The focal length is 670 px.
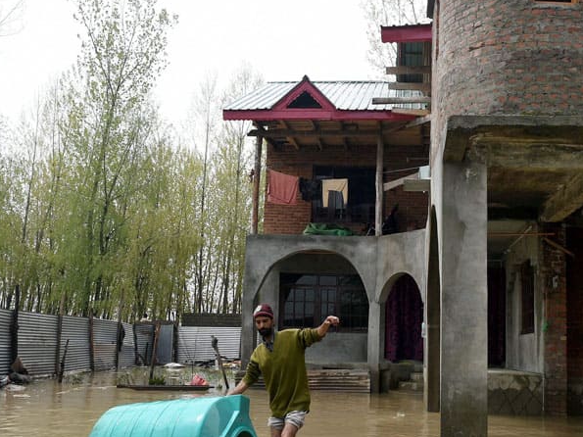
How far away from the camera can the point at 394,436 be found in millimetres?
8753

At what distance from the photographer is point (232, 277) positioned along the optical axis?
30.4 m

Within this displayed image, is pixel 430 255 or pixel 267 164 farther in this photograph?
pixel 267 164

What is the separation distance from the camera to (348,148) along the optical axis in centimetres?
1933

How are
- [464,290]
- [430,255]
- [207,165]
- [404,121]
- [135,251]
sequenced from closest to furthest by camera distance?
[464,290] → [430,255] → [404,121] → [135,251] → [207,165]

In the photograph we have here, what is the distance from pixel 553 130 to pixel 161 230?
1916 centimetres

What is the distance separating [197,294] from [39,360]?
11863 millimetres

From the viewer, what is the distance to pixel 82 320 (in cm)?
2077

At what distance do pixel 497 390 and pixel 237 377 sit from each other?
22.1 ft

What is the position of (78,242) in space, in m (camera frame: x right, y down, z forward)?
(-6.78, 0.79, 22.41)

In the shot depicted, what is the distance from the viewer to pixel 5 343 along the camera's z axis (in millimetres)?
16340

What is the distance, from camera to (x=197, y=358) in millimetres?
26498

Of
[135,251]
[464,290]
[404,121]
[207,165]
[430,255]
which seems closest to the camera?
[464,290]

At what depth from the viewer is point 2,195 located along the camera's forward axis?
24.8 m

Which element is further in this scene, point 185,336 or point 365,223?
point 185,336

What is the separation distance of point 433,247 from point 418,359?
29.1 feet

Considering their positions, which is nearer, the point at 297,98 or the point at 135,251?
the point at 297,98

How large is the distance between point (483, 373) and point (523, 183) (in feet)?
10.6

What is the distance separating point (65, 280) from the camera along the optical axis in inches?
879

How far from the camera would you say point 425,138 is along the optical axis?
729 inches

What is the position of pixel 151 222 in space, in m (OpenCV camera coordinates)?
(-4.92, 0.17, 24.46)

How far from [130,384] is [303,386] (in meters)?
10.1

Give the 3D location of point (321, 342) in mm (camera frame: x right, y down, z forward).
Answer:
(863, 3521, 18982)
